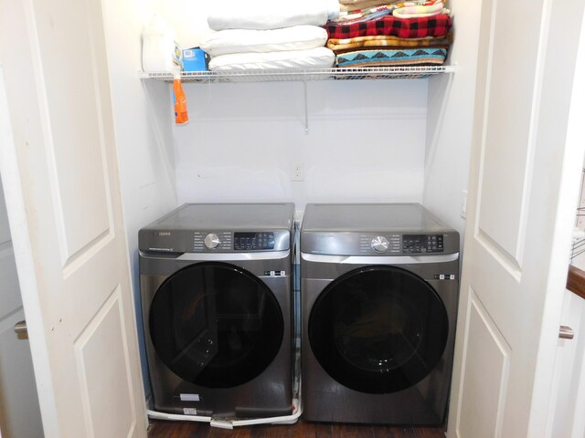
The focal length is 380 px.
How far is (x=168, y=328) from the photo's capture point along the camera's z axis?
1.58 meters

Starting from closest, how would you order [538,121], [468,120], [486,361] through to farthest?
[538,121]
[486,361]
[468,120]

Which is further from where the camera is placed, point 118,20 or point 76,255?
point 118,20

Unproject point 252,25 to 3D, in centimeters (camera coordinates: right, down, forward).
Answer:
(-17, -82, 160)

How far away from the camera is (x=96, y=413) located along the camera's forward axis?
1.04m

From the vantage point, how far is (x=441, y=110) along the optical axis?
70.3 inches

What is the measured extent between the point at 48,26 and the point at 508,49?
43.4 inches

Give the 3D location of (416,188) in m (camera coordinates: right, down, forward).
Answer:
(0.69, -0.17, 2.11)

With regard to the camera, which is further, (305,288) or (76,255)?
(305,288)

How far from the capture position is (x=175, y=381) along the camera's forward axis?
5.44 ft

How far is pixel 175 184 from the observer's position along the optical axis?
2.16 meters

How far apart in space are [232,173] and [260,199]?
21cm

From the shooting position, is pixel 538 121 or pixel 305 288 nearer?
pixel 538 121

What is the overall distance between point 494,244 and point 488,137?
314 millimetres

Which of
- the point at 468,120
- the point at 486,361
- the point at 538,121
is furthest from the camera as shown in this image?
the point at 468,120

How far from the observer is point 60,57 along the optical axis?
89cm

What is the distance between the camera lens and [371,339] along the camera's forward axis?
5.07 feet

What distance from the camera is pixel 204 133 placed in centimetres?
211

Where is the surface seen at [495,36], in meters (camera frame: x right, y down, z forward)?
(0.57, -0.51, 1.07)

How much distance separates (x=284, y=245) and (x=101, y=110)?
0.78 meters

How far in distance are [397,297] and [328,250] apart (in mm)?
327

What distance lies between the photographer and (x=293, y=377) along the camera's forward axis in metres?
1.80

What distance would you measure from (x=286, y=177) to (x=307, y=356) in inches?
38.5
